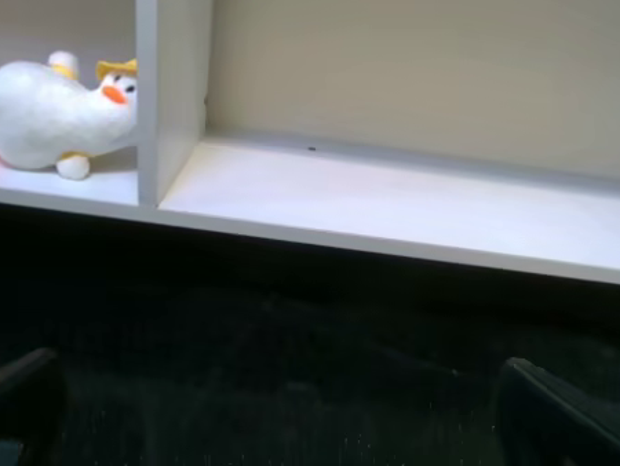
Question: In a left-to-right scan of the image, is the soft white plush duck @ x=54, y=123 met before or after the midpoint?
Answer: Before.

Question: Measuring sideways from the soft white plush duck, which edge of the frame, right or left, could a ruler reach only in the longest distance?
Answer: Right.

